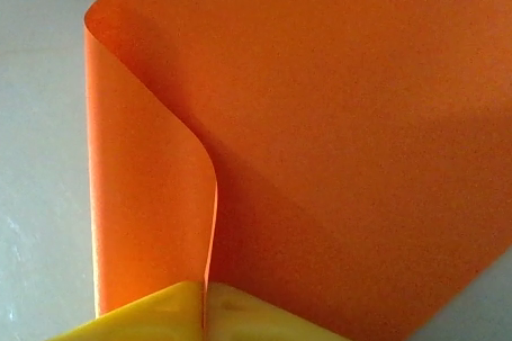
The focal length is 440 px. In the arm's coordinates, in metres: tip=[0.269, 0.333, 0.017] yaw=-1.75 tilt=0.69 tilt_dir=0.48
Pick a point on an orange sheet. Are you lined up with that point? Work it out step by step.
Orange sheet: at (365, 87)
Spot straight below the gripper: (212, 298)
Offset right in the picture ≈ 0.033 m
Offset up in the picture ≈ 0.045 m
Picture right, in the arm's axes = (cos(yaw), sin(yaw)) = (cos(-1.75), sin(-1.75)) = (-0.178, -0.984)
Picture up, in the arm's axes = (-sin(yaw), cos(yaw)) = (0.984, -0.178)
Move = offset right · picture right + offset up · picture up = 0.033 · (-0.178, -0.984) + 0.045 · (0.984, -0.178) = (0.038, -0.040) m
Target = tip + move = (0.269, 0.333) + (0.038, -0.040) = (0.307, 0.293) m
Length of the move = √(0.038² + (-0.040)²) = 0.055 m
Lined up (within 0.02 m)? 0.055 ≥ 0.02, so no
